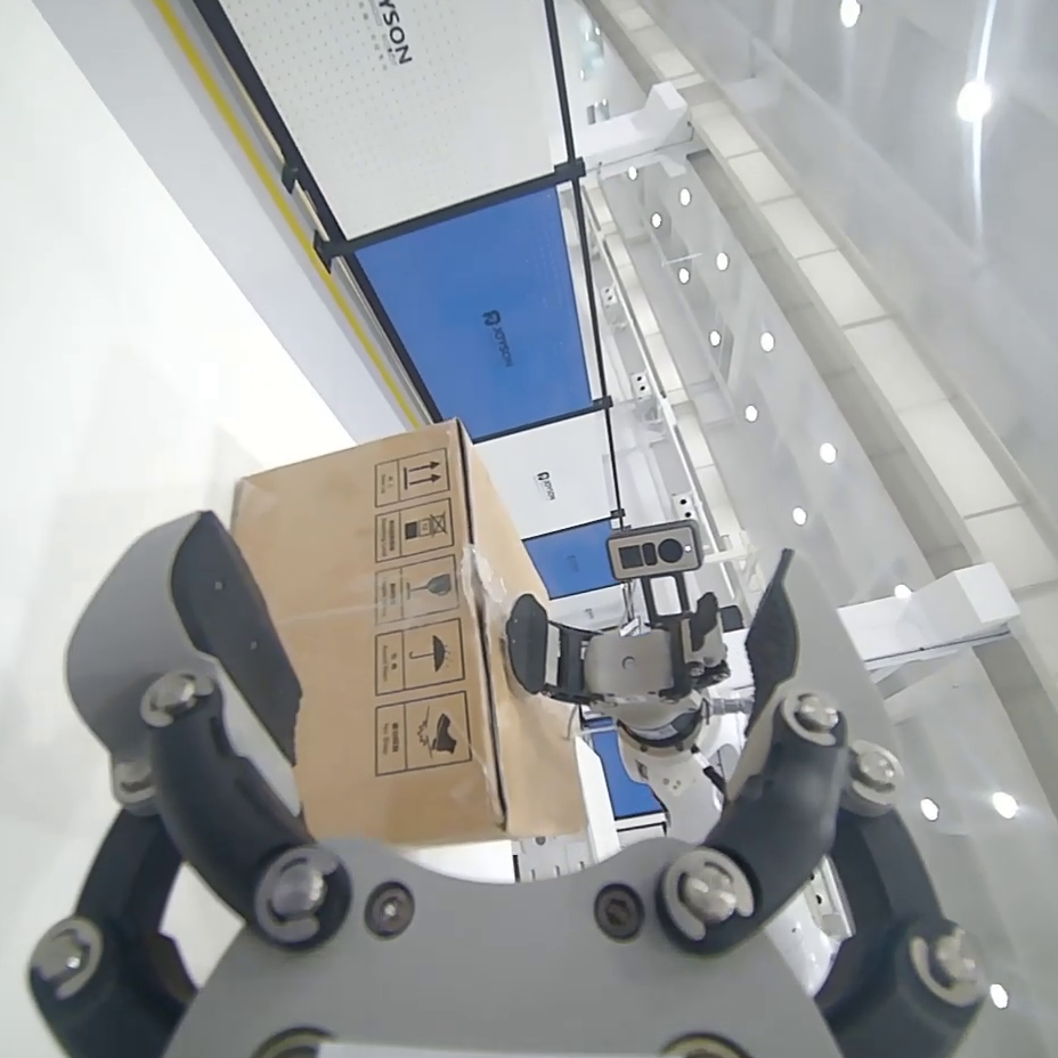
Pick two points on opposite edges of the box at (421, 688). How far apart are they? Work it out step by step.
True span ≈ 23.1 cm
Edges: (359, 447), (461, 842)
Span in pixels = √((461 − 359)² + (842 − 447)²) = 408 px
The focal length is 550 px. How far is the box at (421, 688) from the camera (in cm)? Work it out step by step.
Depth = focal length × true span ÷ span in pixels = 550 × 23.1 ÷ 408 = 31.1 cm
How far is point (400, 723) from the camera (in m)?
0.258
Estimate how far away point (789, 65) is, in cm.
586.3
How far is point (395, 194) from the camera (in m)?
2.195
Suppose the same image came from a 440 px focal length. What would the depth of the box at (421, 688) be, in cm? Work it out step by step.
Depth = focal length × true span ÷ span in pixels = 440 × 23.1 ÷ 408 = 24.9 cm
